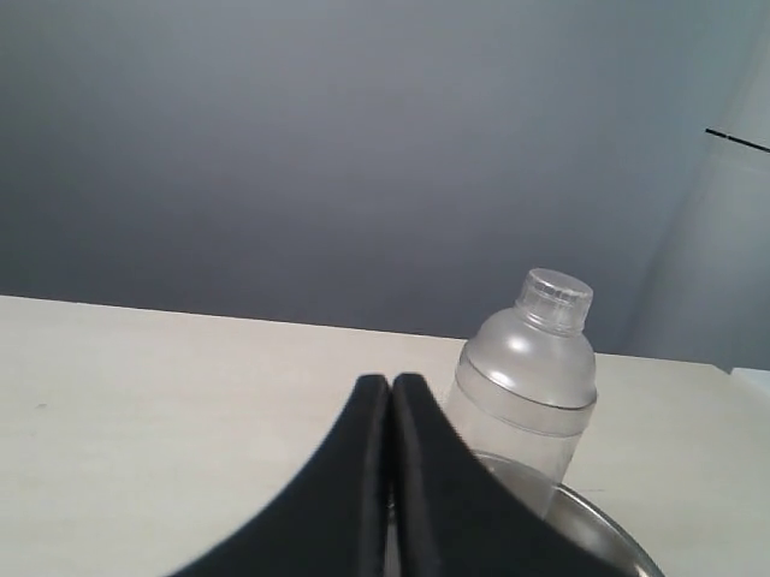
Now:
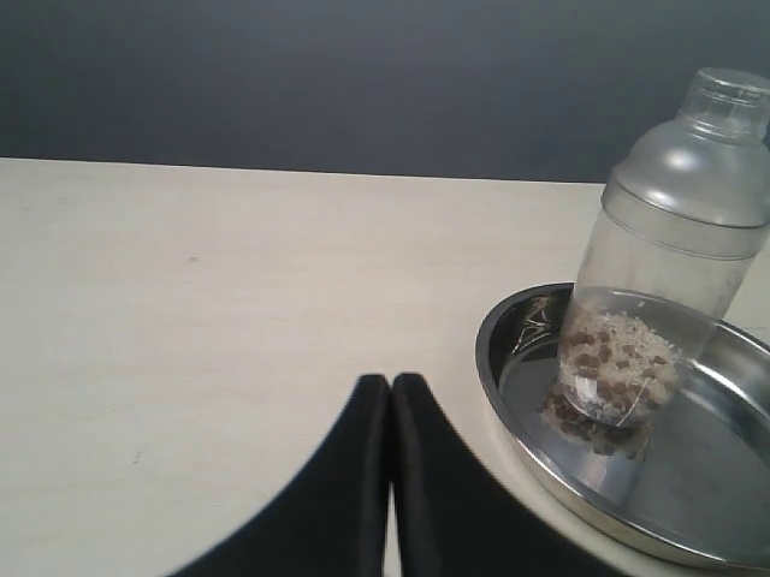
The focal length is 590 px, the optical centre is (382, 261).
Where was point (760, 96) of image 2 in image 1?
[577, 298]
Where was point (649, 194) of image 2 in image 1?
[493, 373]
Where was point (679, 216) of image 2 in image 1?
[518, 396]
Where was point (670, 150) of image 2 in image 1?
[510, 335]
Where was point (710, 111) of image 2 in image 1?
[539, 305]
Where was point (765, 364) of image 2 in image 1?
[600, 530]
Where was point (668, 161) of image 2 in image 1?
[508, 345]
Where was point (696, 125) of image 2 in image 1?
[529, 316]
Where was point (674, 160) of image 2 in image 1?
[513, 344]
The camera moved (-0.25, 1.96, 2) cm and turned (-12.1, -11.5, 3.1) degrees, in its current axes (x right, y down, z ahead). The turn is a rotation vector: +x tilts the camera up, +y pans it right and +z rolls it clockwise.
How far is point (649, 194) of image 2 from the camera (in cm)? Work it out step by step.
Same point in image 1: (493, 373)
Lens distortion: small
With the camera's turn undone = (493, 373) rotated by (12.1, 11.5, -3.1) degrees = (622, 240)
Shift in y = 240 - 194 = 46 px
Pixels from centre = 240 - 261 = -21 px
Depth = (focal length * move down - pixels from centre * move ahead) / shift = (590 * 1.96 - (-21) * 2) / 46 = (1156.4 - (-42)) / 46 = 1198.4 / 46 = 26.1 cm
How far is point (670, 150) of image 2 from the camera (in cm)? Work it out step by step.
Same point in image 1: (510, 335)
Lens distortion: small
With the camera's turn undone = (510, 335) rotated by (12.1, 11.5, -3.1) degrees = (642, 199)
Shift in y = 199 - 150 = 49 px
Pixels from centre = 199 - 261 = -62 px
Depth = (focal length * move down - pixels from centre * move ahead) / shift = (590 * 1.96 - (-62) * 2) / 49 = (1156.4 - (-124)) / 49 = 1280.4 / 49 = 26.1 cm
